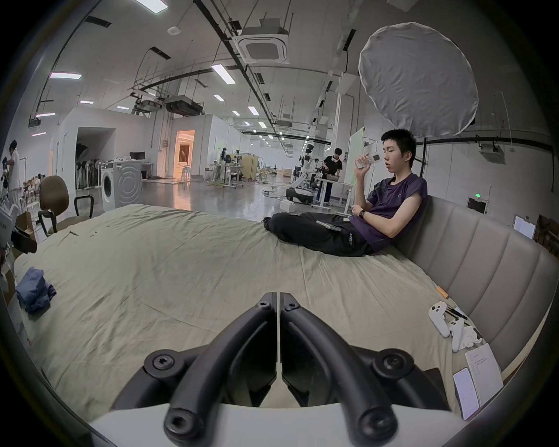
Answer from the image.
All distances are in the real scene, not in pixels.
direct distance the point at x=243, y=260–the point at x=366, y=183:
3.65 metres
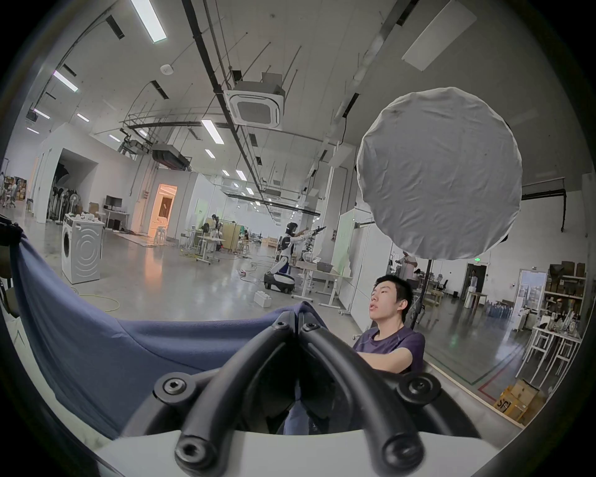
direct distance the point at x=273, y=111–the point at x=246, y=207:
4.78 metres
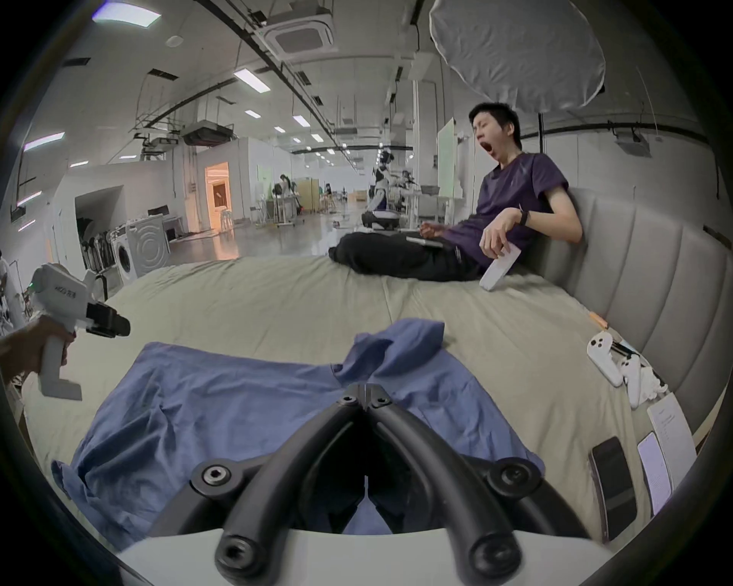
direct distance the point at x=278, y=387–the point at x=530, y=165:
0.90 metres
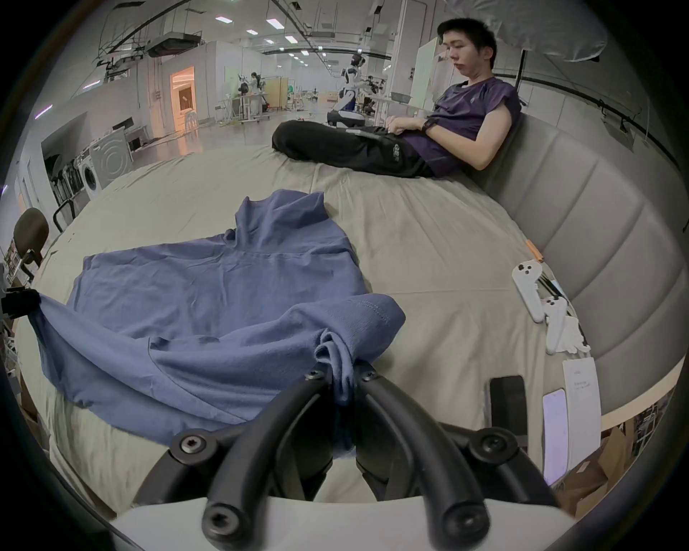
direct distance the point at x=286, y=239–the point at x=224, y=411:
0.25 metres
